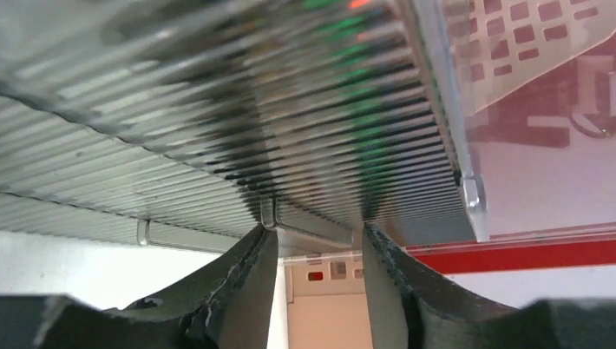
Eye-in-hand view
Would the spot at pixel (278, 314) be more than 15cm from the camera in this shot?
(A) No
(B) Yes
B
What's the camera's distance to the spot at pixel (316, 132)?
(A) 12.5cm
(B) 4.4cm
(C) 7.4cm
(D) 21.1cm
C
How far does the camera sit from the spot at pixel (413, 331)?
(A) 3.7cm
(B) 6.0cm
B
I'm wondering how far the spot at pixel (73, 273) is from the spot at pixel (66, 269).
0.4cm
